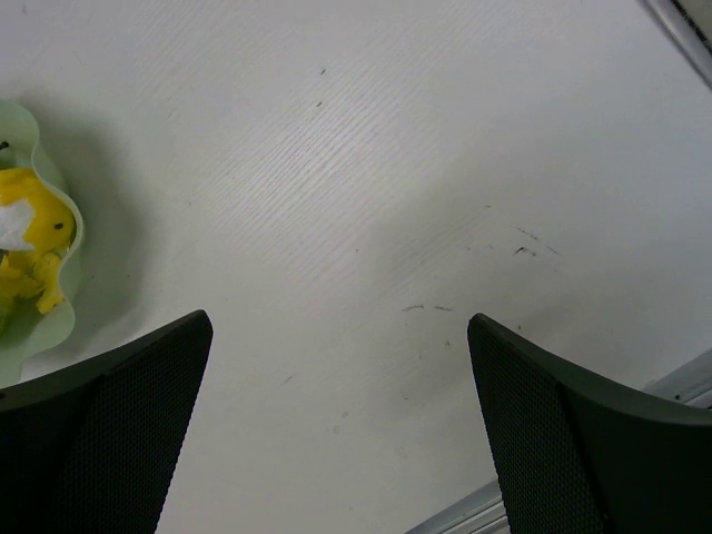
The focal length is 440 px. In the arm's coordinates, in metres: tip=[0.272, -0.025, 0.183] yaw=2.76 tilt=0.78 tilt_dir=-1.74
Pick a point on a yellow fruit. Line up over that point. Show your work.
Yellow fruit: at (37, 223)
Going straight down, the gripper lands at: (395, 267)
Gap right in the image ≈ -0.257 m
Gap up in the image ≈ 0.029 m
Image right, in the arm's axes = (cos(yaw), sin(yaw)) = (cos(2.76), sin(2.76)) = (-0.928, 0.372)
Image up, in the arm's axes = (-sin(yaw), cos(yaw)) = (-0.372, -0.928)
Move = gap right × image right + gap up × image up = -0.257 × (-0.928, 0.372) + 0.029 × (-0.372, -0.928) = (0.228, -0.123) m
Goal = tip + move = (0.272, -0.025) + (0.228, -0.123) = (0.500, -0.148) m
Length of the move = √(0.228² + (-0.123)²) = 0.259 m
Lined up before moving (within 0.02 m)? 0.259 ≥ 0.02, so no
